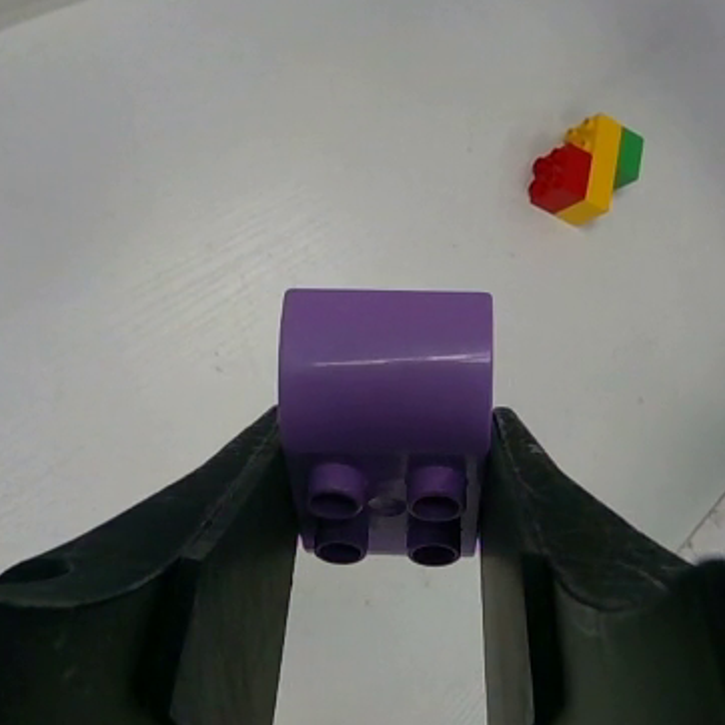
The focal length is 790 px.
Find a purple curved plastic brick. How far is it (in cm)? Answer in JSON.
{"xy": [383, 369], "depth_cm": 11.0}
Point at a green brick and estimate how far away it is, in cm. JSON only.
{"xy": [631, 143], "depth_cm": 49.7}
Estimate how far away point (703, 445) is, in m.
0.530
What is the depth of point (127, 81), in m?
0.376
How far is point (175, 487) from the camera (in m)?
0.102
